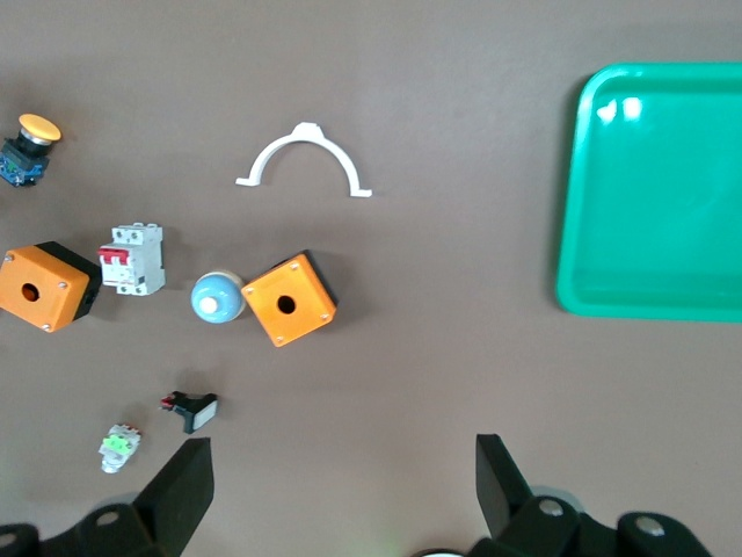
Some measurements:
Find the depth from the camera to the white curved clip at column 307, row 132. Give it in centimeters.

48.5 centimeters.

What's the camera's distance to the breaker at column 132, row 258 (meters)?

0.484 meters.

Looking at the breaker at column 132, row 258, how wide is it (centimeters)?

6.6 centimeters.

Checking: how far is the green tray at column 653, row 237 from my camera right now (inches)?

19.6 inches.

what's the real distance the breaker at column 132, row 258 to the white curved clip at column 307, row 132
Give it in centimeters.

23.3 centimeters.

